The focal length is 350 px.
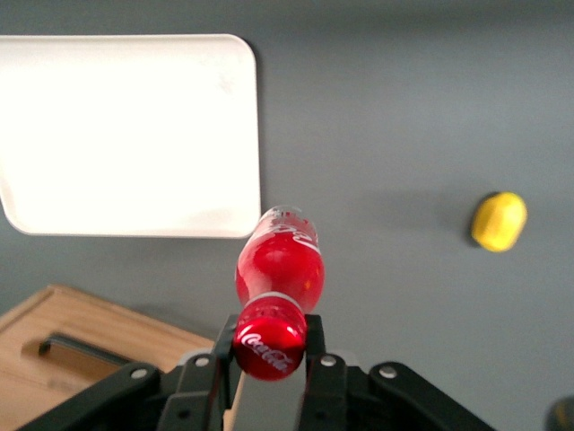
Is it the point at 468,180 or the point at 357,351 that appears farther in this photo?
the point at 357,351

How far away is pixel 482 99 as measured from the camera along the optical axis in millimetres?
442

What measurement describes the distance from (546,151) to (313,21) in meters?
0.35

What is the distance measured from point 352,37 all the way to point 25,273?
601 millimetres

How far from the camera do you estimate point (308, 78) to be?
1.442ft

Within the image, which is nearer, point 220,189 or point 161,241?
point 220,189

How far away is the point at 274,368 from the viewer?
0.13 metres

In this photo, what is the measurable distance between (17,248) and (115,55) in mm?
339

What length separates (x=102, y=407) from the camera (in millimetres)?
89

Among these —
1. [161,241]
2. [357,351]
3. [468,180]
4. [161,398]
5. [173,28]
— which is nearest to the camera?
[161,398]

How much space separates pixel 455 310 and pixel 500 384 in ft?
0.59

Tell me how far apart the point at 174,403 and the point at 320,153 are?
16.34 inches

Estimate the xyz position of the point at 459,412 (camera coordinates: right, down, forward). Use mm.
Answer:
(41, 48, 84)

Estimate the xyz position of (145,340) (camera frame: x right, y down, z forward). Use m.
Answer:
(-0.219, 0.188, 0.516)

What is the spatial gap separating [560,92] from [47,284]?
791mm

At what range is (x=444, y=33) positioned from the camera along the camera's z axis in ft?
1.37

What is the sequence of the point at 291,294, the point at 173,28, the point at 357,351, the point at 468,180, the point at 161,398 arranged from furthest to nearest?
the point at 357,351, the point at 468,180, the point at 173,28, the point at 291,294, the point at 161,398

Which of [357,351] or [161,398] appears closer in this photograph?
[161,398]

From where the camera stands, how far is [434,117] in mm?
451

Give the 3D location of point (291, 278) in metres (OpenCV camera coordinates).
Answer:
(0.000, 0.031, 0.172)

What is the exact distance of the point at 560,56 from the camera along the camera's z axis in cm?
42.3

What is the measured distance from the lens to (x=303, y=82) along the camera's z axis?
0.44 m

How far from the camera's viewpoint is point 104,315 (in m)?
0.53
